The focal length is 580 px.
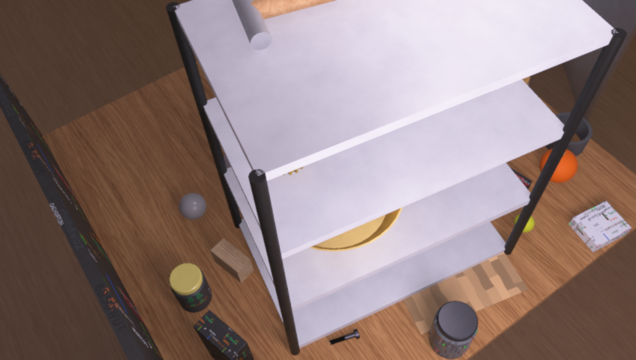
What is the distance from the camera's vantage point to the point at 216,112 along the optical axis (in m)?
0.896

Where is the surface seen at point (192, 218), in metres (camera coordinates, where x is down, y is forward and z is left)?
(0.080, 1.212, 0.262)

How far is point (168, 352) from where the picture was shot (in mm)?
1081

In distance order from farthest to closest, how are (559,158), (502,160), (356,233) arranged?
1. (356,233)
2. (559,158)
3. (502,160)

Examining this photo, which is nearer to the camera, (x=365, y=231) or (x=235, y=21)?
(x=235, y=21)

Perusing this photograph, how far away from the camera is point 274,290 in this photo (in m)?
1.127

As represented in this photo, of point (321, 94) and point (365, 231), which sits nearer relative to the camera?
point (321, 94)

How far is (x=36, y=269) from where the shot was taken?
2.187m

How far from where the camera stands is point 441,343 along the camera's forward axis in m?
1.005

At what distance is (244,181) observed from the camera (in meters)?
0.823

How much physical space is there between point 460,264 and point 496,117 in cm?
37.7

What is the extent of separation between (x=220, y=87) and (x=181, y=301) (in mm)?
541

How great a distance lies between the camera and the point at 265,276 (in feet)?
3.755

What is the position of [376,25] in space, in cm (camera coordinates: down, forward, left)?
(-19.1, 72.0, -7.2)

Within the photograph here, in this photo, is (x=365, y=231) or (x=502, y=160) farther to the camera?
(x=365, y=231)

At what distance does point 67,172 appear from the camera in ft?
4.333

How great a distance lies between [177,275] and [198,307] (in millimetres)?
85

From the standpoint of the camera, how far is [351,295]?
1115 mm

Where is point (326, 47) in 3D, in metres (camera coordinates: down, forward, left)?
(-0.160, 0.702, -0.010)

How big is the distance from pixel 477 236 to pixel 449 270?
0.098 m

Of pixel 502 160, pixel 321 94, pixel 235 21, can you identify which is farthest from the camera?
pixel 502 160

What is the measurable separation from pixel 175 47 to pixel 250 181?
94.83 inches

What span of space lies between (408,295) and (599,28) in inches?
23.78
